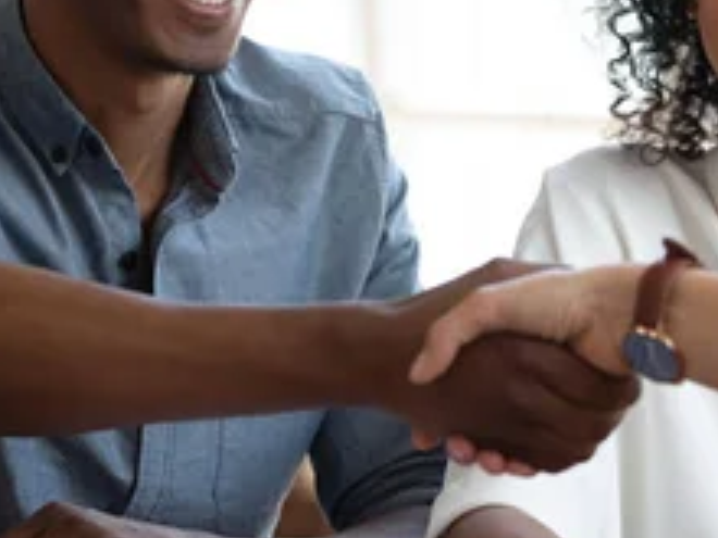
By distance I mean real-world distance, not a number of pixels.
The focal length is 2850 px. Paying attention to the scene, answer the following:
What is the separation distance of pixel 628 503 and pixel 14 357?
676 mm

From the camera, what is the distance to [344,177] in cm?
287

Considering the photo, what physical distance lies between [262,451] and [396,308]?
1.71ft

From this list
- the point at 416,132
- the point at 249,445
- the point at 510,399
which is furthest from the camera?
the point at 416,132

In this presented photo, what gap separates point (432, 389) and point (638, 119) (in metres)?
0.76

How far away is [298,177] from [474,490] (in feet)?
1.58

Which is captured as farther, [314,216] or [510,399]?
[314,216]

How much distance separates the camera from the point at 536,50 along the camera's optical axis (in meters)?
5.04

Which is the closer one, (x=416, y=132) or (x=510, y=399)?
(x=510, y=399)

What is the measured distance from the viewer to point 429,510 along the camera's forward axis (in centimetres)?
266

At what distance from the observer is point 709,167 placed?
110 inches

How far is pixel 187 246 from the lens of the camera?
8.98 ft

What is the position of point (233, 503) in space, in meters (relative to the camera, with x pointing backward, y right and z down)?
(-2.72, -0.12, 0.22)

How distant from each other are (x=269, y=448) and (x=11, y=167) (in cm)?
36

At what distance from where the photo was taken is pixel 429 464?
2727 mm

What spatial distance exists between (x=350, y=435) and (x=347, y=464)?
29mm

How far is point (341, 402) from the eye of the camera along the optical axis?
2253 mm

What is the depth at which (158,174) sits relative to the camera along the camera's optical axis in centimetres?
281

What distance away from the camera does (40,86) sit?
108 inches

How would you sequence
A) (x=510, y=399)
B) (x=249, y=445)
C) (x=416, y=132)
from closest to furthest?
(x=510, y=399) → (x=249, y=445) → (x=416, y=132)

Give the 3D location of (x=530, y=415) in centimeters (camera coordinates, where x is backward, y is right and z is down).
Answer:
(-221, 13, 11)

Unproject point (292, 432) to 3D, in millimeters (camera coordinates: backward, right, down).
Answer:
(-2749, -64, 157)
